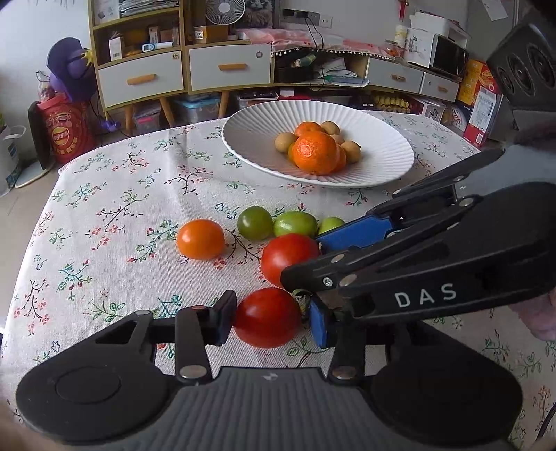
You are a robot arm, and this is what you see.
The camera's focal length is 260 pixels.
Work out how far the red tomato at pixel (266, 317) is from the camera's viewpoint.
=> 13.0 centimetres
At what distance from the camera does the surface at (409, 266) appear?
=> 7.4 centimetres
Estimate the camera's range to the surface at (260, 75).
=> 100.3 centimetres
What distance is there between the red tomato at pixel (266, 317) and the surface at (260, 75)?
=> 116.7 centimetres
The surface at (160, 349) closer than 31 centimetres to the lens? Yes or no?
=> yes
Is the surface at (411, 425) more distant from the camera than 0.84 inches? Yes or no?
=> yes
